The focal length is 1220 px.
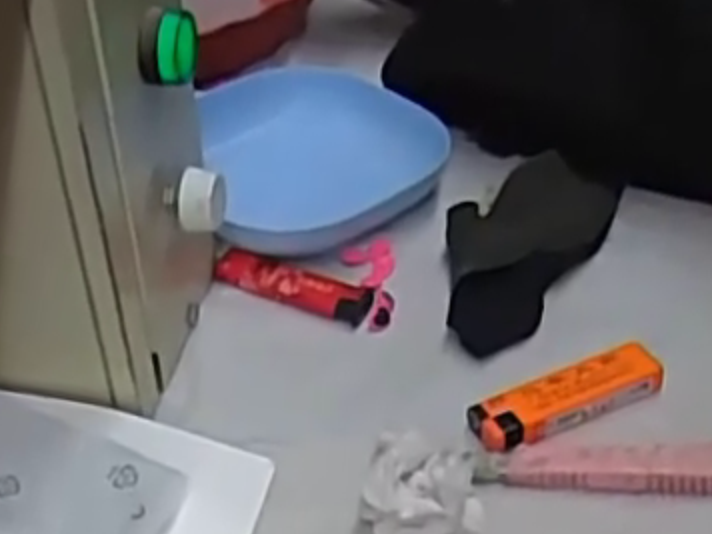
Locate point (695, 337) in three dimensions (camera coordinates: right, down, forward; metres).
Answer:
(0.146, 0.030, 0.524)

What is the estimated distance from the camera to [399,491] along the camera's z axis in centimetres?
43.9

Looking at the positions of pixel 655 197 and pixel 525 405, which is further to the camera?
pixel 655 197

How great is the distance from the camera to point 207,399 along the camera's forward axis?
1.640 feet

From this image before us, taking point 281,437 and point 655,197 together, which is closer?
point 281,437

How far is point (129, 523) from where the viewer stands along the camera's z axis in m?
0.427

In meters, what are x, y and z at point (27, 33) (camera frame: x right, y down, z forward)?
(-0.104, -0.074, 0.385)

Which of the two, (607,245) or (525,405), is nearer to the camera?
(525,405)

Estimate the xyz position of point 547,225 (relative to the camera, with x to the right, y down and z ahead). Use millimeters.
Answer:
(88, -19, 559)

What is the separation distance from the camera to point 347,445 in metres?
0.484

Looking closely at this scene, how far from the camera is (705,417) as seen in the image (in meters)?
0.484

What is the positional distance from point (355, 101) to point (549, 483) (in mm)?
260

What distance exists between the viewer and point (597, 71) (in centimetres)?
53.7

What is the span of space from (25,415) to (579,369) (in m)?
0.218

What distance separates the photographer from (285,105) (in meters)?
0.642

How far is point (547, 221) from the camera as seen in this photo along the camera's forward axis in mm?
560

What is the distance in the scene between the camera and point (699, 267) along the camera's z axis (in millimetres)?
561

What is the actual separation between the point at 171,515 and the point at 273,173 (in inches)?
10.37

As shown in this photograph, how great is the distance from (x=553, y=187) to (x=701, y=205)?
74mm

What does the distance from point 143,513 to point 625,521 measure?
0.575ft

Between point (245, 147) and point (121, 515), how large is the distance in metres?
0.269
